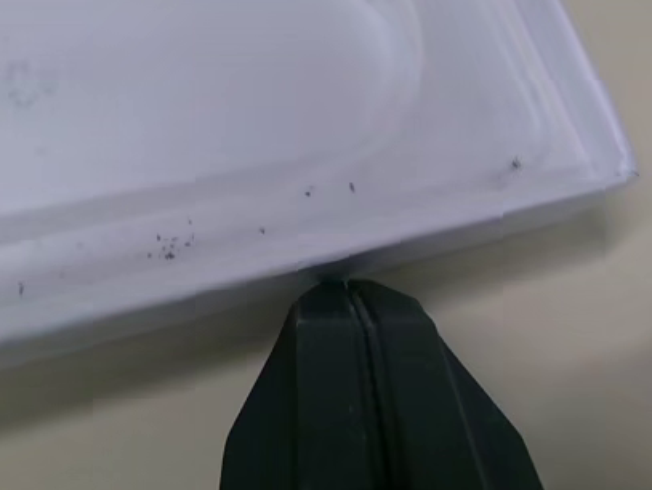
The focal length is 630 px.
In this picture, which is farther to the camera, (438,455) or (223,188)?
(223,188)

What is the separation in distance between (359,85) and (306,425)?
6.9cm

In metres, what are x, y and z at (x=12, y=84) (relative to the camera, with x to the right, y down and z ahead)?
(-0.049, -0.025, 0.095)

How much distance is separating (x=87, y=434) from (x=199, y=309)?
25 millimetres

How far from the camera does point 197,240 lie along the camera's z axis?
88 millimetres

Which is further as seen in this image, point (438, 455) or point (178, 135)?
point (178, 135)

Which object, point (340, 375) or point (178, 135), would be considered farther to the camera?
point (178, 135)

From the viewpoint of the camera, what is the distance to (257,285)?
0.284 feet

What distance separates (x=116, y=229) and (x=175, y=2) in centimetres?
4.5

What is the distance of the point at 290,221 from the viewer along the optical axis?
9.2 cm

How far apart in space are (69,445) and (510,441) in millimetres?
61

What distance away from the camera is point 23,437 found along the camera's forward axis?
0.087 meters

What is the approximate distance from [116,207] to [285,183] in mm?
26

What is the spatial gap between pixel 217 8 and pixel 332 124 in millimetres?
29

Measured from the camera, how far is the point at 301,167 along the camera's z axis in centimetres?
10.2

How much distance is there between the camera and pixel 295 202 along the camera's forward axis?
95 millimetres

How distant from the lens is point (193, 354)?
90 mm

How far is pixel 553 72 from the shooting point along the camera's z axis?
120 mm

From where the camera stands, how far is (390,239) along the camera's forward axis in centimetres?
9.1

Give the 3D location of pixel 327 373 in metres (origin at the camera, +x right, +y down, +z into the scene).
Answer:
(0.000, 0.014, 0.068)

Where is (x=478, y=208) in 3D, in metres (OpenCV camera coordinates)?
(0.023, -0.006, 0.100)
